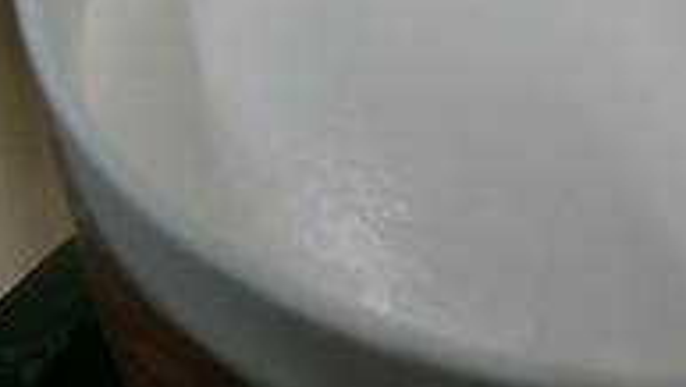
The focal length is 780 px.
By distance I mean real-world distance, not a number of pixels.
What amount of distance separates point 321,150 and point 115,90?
19mm

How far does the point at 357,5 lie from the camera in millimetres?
74

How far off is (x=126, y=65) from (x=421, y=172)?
28mm

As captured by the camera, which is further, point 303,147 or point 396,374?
point 303,147

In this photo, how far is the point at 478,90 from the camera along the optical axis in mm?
69

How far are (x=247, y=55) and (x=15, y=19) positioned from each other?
0.30 metres

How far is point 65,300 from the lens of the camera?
73mm

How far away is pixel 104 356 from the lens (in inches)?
2.94

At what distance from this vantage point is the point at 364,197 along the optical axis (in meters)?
0.06

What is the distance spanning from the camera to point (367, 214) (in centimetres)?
6.4

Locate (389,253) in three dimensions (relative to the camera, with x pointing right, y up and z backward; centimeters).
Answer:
(0.4, -0.5, -6.2)

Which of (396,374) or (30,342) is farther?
(30,342)

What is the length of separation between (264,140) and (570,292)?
0.093 ft

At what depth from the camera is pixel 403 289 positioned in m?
0.06

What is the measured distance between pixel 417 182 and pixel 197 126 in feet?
0.06

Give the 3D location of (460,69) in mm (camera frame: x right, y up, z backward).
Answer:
(11, 11, -71)

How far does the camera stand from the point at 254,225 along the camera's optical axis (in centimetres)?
6.3

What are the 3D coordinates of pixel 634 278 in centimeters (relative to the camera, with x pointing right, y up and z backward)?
(2.3, -0.7, -6.0)

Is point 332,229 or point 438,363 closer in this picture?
point 438,363

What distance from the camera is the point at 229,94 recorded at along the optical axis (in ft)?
0.23
